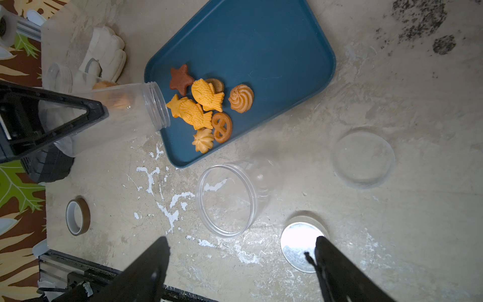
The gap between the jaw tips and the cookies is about 22.5 cm.
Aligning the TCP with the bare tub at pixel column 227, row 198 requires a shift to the left.
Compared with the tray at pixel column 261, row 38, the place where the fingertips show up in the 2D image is lower.
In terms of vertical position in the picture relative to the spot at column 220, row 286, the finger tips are further up.
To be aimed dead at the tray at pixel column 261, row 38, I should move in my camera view up.
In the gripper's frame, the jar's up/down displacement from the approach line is 3.5 cm up.
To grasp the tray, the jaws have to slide right.
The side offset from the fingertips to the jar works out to 14.0 cm to the left.
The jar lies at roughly 21.3 cm from the camera.
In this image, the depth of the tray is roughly 26.1 cm.
